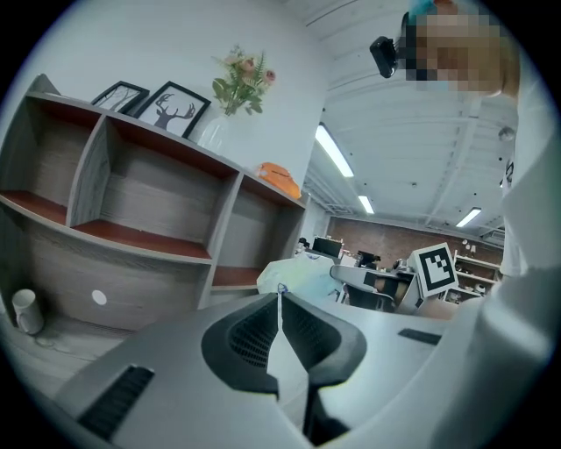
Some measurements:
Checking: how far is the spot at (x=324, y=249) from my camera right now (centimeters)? The spot at (x=324, y=249) sits about 254.9 centimeters away.
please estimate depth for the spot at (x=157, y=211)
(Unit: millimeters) About 267 millimeters from the camera.
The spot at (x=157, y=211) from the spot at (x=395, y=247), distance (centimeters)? Best guess: 534.2 centimeters.
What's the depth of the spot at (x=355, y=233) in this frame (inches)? I'd say 176.2 inches.
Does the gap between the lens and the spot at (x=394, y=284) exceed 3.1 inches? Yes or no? yes
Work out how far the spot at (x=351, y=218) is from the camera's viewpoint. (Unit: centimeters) Roughly 465.6 centimeters.
